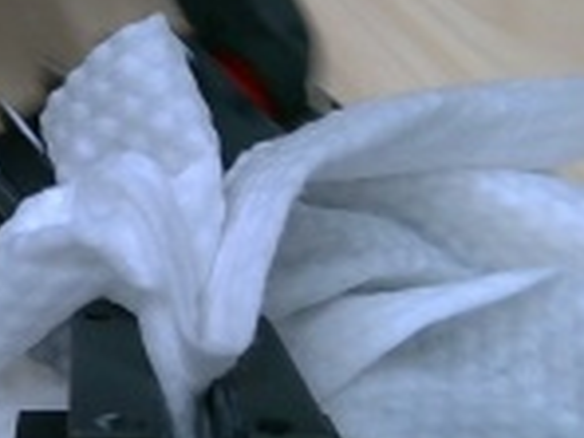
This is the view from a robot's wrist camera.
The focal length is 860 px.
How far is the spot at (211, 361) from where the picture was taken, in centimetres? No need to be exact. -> Looks like 9 cm.
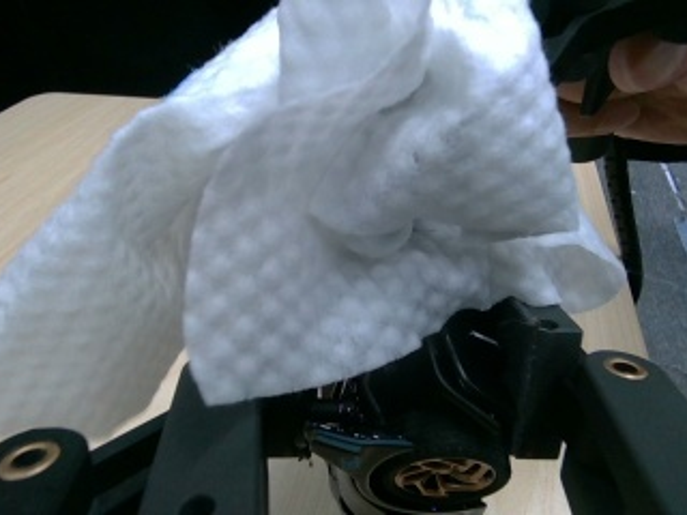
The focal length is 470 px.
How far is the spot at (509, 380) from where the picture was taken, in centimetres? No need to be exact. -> Looks like 8 cm.
